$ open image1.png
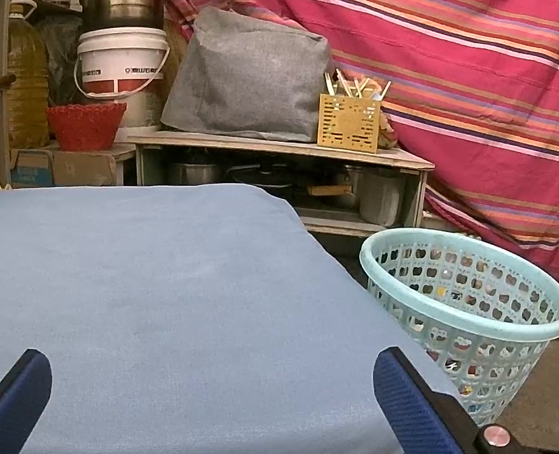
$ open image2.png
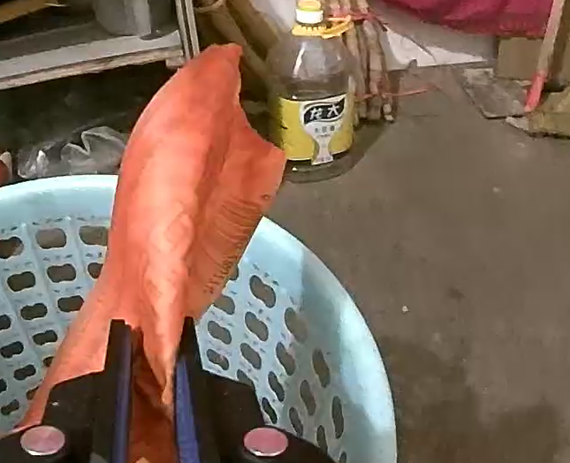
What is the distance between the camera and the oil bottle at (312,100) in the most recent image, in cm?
94.8 cm

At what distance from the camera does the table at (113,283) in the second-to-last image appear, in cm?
32.7 cm

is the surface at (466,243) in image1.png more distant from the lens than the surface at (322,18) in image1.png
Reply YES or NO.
NO

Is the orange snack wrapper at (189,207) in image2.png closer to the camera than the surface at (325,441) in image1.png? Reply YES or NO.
YES

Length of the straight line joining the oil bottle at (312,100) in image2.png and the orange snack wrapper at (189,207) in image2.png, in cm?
86.4 cm

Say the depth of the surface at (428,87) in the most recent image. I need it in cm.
134.3 cm

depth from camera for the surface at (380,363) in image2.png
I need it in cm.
18.6 cm

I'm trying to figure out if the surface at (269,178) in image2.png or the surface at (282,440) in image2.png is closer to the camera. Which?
the surface at (282,440) in image2.png

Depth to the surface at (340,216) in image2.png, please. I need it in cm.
100.0 cm

